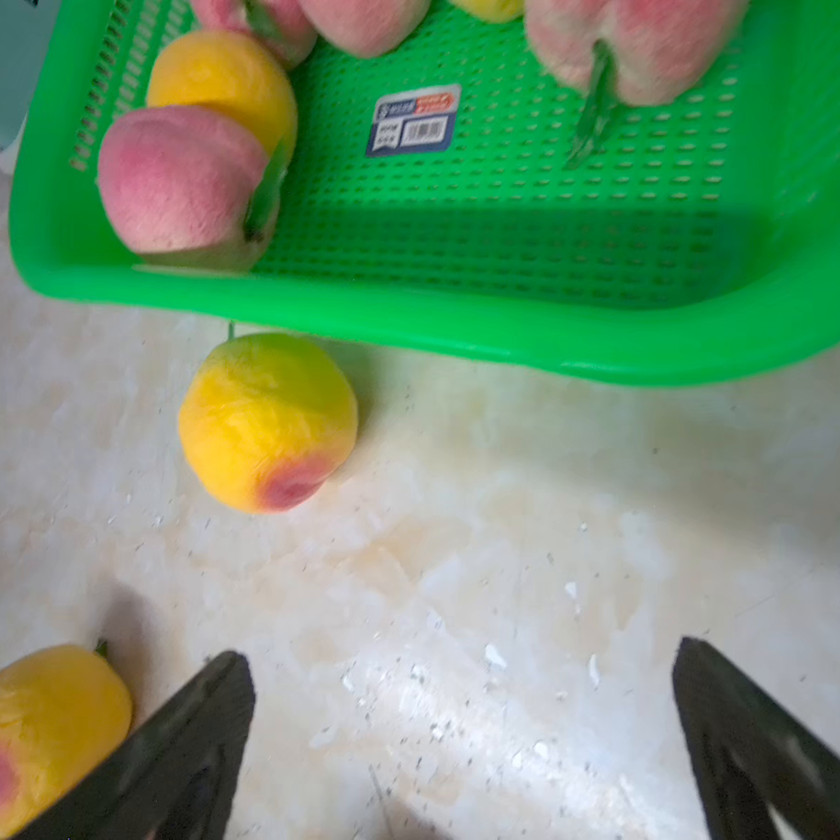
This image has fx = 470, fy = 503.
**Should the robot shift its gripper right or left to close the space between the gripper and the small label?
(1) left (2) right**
1

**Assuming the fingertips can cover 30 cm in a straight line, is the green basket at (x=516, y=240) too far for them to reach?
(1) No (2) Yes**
1

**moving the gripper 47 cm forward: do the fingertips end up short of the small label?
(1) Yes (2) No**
2

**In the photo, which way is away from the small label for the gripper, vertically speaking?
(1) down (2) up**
1

